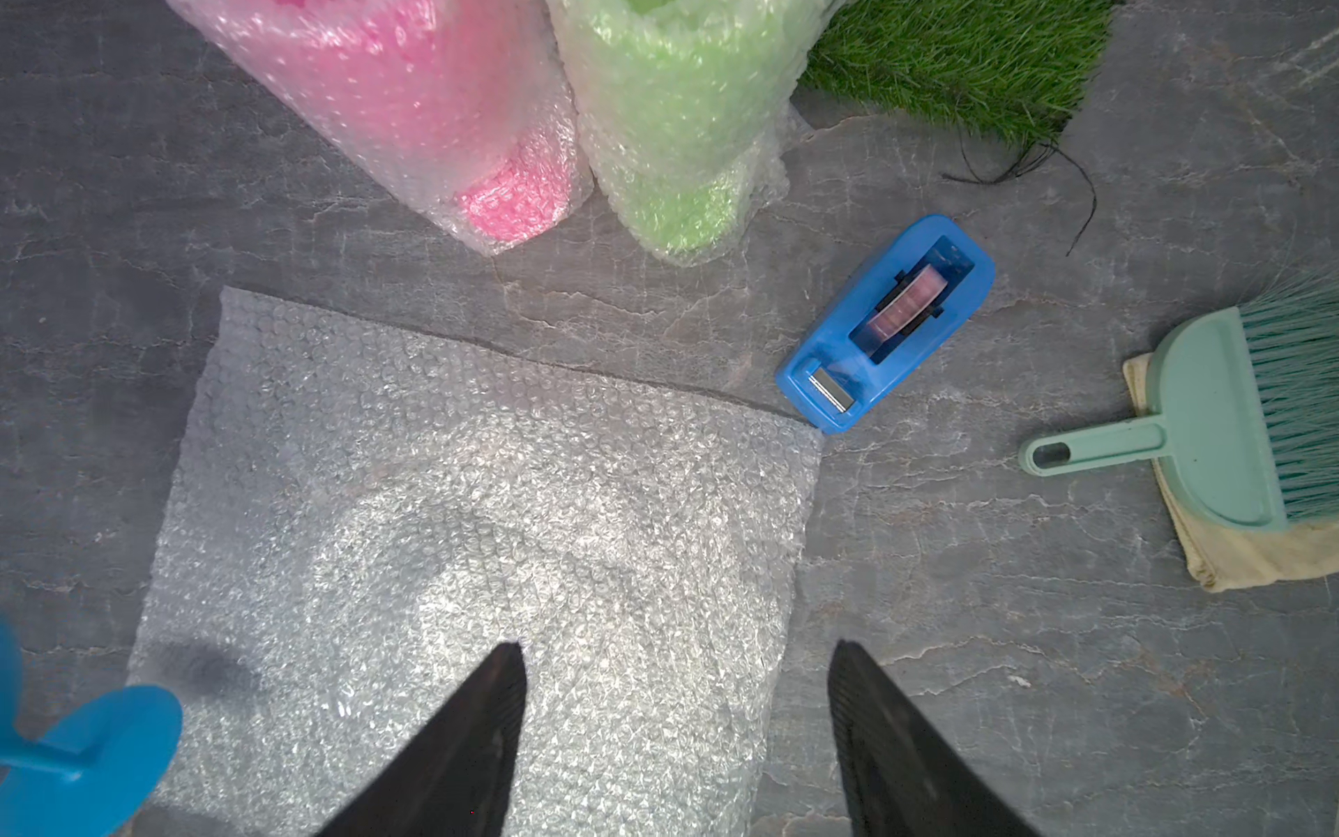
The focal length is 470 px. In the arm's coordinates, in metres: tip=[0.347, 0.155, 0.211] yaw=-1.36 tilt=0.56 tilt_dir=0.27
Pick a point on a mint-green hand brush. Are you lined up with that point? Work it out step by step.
Mint-green hand brush: at (1220, 420)
Where the gripper would land: (688, 528)
Offset right in the image ≈ 0.307 m
Offset up in the image ≈ 0.061 m
Image right, in the arm's axes = (cos(yaw), sin(yaw)) = (cos(-1.36), sin(-1.36)) = (0.209, -0.978)
Image up, in the arm's axes = (-sin(yaw), cos(yaw)) = (0.978, 0.209)
Move = offset right × image right + offset up × image up = 0.307 × (0.209, -0.978) + 0.061 × (0.978, 0.209) = (0.124, -0.287) m
New position = tip + move = (0.347, 0.155) + (0.124, -0.287) = (0.471, -0.132) m
Distance to move = √(0.124² + (-0.287)²) = 0.313 m
Lined up (within 0.02 m)? 0.313 ≥ 0.02, so no
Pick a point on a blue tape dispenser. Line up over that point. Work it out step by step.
Blue tape dispenser: at (918, 286)
Where the gripper would land: (688, 528)
Offset right in the image ≈ 0.117 m
Offset up in the image ≈ 0.121 m
Image right, in the arm's axes = (cos(yaw), sin(yaw)) = (cos(-1.36), sin(-1.36)) = (0.209, -0.978)
Image up, in the arm's axes = (-sin(yaw), cos(yaw)) = (0.978, 0.209)
Move = offset right × image right + offset up × image up = 0.117 × (0.209, -0.978) + 0.121 × (0.978, 0.209) = (0.143, -0.089) m
New position = tip + move = (0.347, 0.155) + (0.143, -0.089) = (0.490, 0.066) m
Distance to move = √(0.143² + (-0.089)²) = 0.168 m
Already lined up (within 0.02 m)? 0.168 ≥ 0.02, so no
